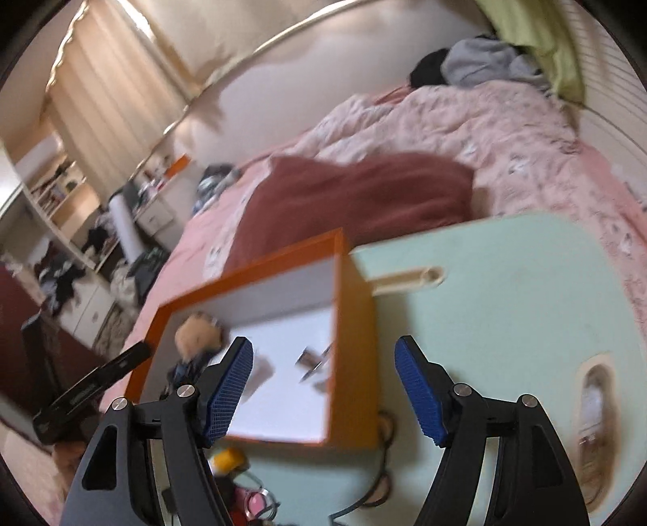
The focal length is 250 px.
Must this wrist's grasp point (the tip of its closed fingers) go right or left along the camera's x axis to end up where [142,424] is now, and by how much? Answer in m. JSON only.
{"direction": "left", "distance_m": 0.062}

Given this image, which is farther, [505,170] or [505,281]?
[505,170]

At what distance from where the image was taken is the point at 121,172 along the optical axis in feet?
4.50

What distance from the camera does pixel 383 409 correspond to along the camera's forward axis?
14.1 centimetres

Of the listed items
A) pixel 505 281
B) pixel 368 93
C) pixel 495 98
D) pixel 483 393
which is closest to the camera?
pixel 483 393

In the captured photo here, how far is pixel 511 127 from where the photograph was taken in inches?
14.69

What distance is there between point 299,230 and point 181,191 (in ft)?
4.59

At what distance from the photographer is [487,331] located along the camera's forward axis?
0.14m

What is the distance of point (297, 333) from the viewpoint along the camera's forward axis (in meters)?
0.21

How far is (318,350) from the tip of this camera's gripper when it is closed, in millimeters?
68

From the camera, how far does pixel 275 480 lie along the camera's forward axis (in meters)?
0.13

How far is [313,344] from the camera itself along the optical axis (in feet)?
0.65

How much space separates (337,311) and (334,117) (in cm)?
95.6

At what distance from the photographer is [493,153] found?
0.38 meters

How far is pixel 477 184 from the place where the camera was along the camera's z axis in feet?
1.27

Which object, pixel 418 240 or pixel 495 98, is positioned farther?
pixel 495 98

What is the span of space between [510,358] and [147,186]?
1.67 metres

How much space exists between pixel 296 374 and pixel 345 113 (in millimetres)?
959

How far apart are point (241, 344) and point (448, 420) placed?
8.7 cm

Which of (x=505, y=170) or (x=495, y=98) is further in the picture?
(x=495, y=98)

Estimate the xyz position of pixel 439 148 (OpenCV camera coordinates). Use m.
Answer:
(0.282, -0.310, 0.504)

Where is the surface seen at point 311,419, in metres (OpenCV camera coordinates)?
(-0.009, 0.102, 0.156)

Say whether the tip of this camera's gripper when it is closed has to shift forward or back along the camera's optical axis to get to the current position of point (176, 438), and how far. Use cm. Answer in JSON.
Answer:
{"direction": "back", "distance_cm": 8.0}

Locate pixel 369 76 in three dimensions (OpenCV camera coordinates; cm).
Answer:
(21.0, -90.5, 85.5)

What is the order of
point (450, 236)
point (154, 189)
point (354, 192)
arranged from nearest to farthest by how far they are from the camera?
point (450, 236) < point (354, 192) < point (154, 189)

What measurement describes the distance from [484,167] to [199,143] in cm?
153.9

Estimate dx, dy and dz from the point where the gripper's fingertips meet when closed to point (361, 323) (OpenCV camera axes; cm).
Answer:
(2.4, -0.5, 3.2)
